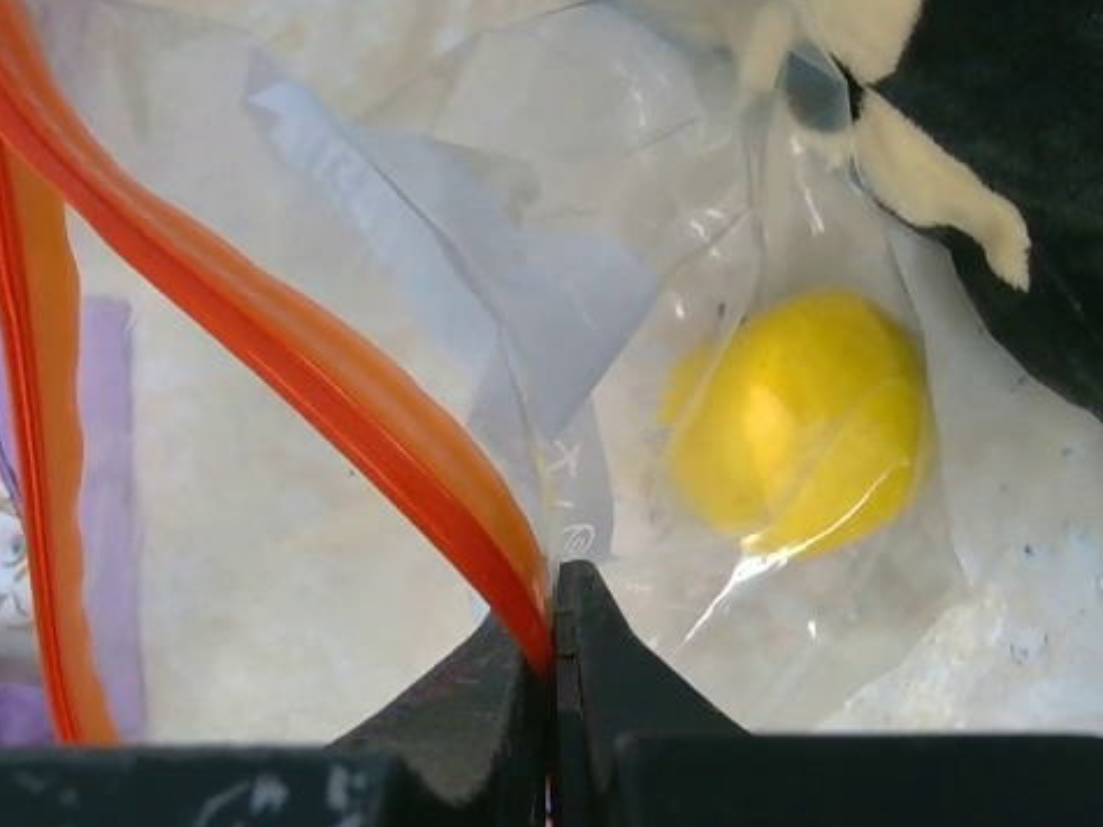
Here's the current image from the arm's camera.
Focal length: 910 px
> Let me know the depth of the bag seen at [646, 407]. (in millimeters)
Roughly 323 mm from the viewpoint.
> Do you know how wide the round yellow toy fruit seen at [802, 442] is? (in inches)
Just about 4 in.
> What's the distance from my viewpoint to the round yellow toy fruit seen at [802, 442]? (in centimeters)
About 29 cm from the camera.
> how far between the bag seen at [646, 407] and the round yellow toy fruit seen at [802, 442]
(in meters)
~0.06 m
